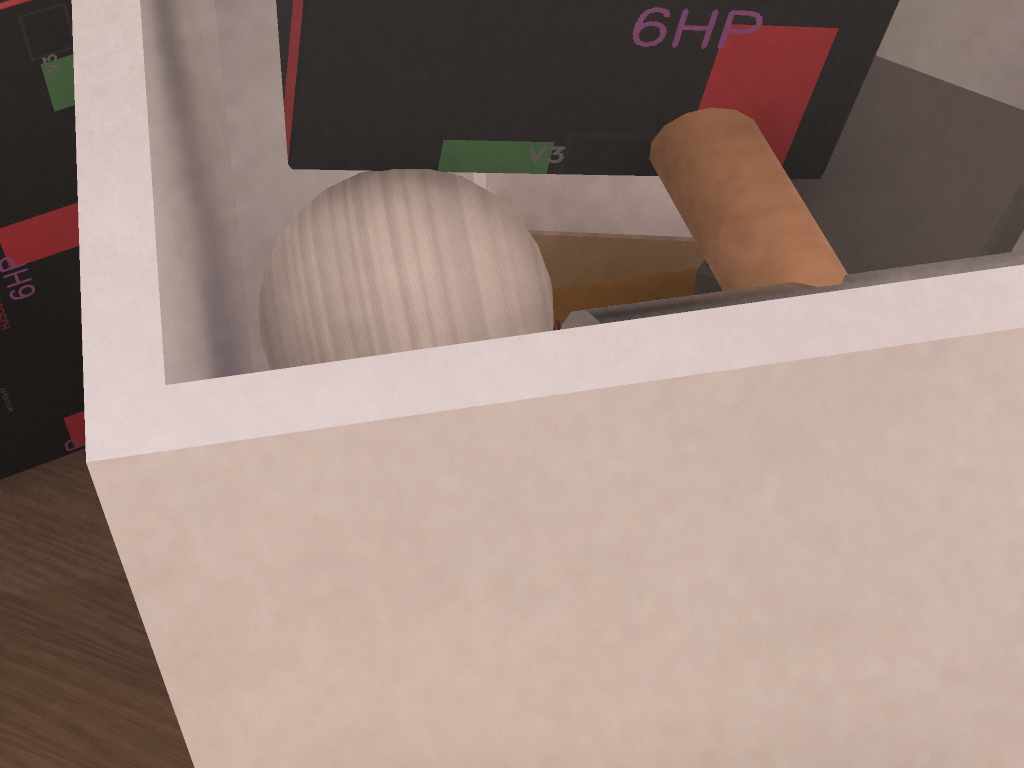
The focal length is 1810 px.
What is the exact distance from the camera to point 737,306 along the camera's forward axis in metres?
0.299

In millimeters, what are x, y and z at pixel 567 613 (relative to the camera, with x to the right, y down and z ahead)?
(11, 44, 345)

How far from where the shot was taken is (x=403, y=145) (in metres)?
0.395

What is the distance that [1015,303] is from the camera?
0.981 ft

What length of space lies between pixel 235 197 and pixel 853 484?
33.6 cm

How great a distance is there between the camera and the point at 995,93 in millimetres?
546

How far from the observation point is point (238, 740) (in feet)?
1.193

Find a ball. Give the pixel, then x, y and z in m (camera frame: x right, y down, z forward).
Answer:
(400, 271), at (-0.023, -0.024, 0.379)

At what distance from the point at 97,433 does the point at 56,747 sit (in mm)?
232

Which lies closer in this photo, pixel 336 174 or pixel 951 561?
pixel 951 561

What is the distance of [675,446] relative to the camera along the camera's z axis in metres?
0.306

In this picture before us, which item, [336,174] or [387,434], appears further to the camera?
[336,174]

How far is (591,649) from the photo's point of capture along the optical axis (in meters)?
0.358

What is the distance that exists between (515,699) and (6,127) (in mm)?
195

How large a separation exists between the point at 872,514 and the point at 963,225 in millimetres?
117

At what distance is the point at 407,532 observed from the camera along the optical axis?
0.314m

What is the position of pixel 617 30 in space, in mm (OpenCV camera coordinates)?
(22, -73, 375)
